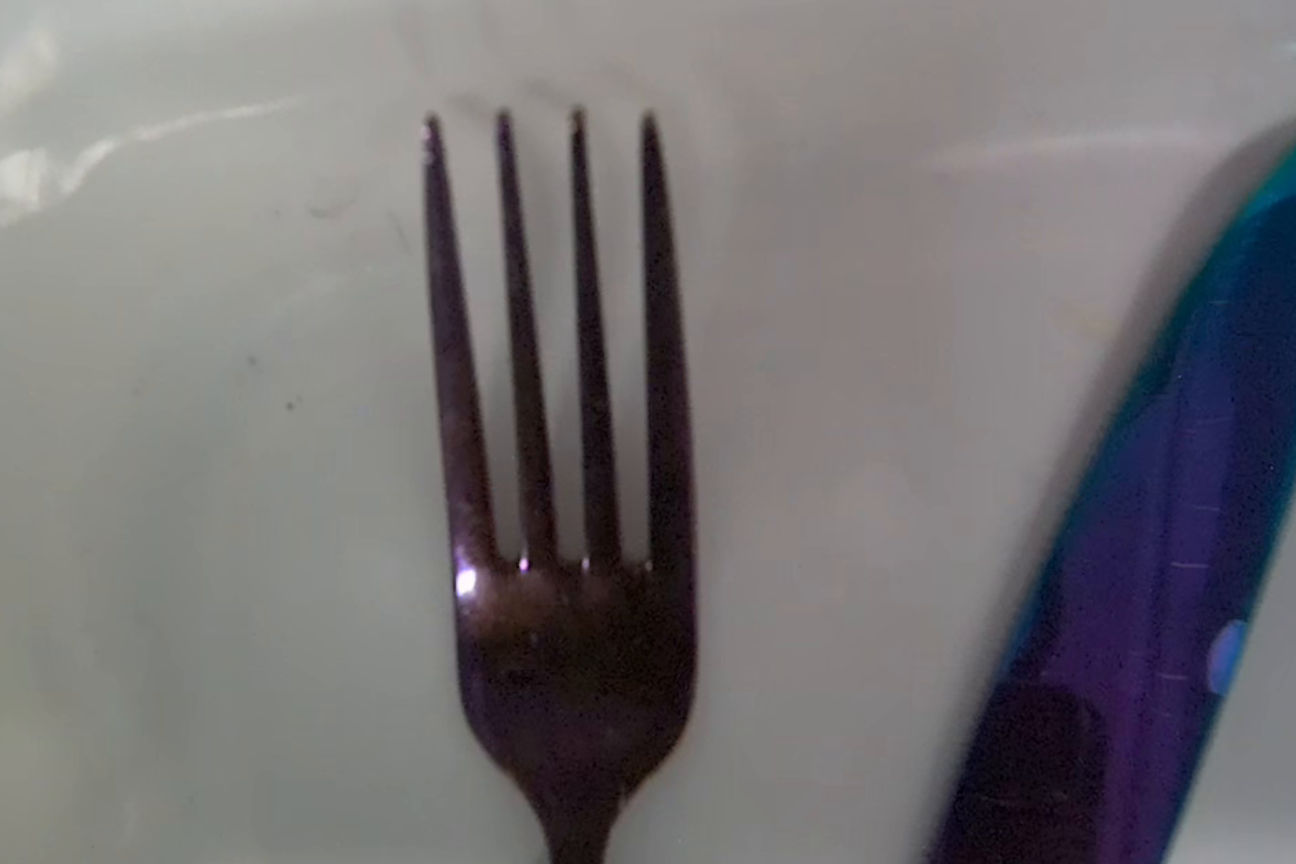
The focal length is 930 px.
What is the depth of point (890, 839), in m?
0.092
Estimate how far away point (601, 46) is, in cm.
8.4
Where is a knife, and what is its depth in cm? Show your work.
Position in the image: (1138, 611)
Endpoints: (996, 674), (1201, 751)
Size in pixels = √((1201 - 996)² + (751 - 674)²) = 219 px
Physical size ≈ 1.9 cm
Distance from the camera = focal length · physical size / size in pixels = 930 · 1.9 / 219 = 8.1 cm
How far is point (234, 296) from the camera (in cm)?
9.0
